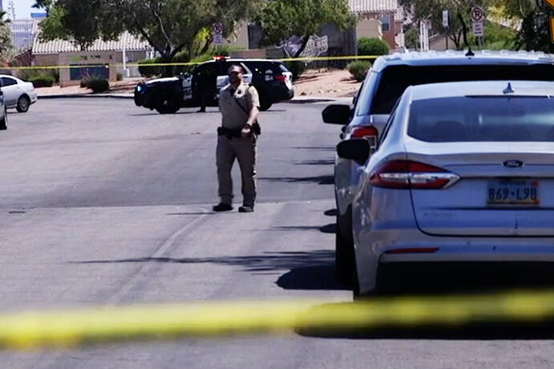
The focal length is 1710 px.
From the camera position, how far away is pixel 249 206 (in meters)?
22.0

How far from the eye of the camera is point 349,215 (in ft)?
42.3

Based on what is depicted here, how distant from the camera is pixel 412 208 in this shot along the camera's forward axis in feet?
33.9

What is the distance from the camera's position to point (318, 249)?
16.6 meters

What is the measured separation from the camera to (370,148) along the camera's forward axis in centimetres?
1248

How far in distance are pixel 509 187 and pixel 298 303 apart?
2591mm

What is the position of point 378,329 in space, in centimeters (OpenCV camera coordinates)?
(65, 92, 1094)

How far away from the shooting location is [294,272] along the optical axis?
14.5 m

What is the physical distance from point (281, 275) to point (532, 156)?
4.41 meters

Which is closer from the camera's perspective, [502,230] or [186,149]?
[502,230]

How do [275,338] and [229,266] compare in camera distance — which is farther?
[229,266]

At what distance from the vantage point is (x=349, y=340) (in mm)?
10510

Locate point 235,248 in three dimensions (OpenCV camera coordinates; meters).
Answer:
(-0.41, 0.63, 16.93)

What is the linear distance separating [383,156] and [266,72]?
4683 centimetres

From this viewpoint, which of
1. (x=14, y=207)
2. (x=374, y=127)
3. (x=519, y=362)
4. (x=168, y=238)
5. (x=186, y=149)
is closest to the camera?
(x=519, y=362)

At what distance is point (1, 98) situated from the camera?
5063 cm

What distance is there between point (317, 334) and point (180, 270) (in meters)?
4.18

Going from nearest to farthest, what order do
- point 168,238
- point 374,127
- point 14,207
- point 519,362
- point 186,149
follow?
point 519,362, point 374,127, point 168,238, point 14,207, point 186,149

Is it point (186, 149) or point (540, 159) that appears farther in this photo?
point (186, 149)

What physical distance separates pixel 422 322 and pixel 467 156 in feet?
4.42

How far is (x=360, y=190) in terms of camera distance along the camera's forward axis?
36.5 ft

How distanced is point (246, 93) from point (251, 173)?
1.05 metres

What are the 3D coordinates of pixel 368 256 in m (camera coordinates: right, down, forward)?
(0.56, 0.44, 10.57)
